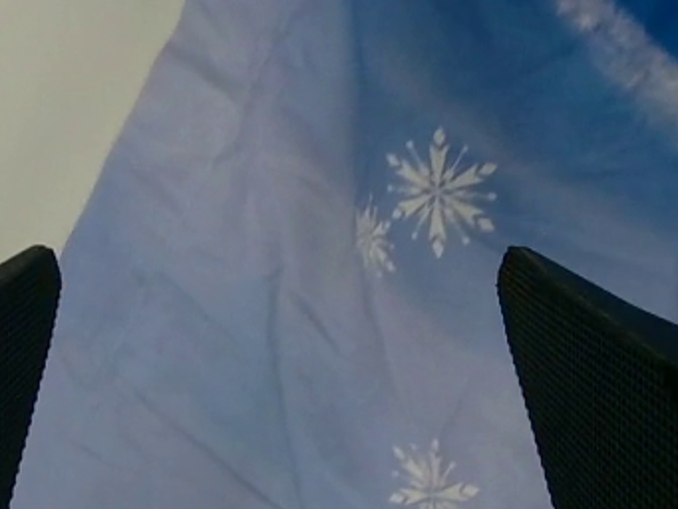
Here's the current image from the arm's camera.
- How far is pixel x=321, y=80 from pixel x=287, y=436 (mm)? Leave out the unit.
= 155
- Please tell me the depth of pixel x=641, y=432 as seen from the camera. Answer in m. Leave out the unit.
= 0.102
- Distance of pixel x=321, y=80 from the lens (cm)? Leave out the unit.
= 32.4
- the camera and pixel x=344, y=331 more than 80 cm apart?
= no
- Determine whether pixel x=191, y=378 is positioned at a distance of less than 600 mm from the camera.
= yes
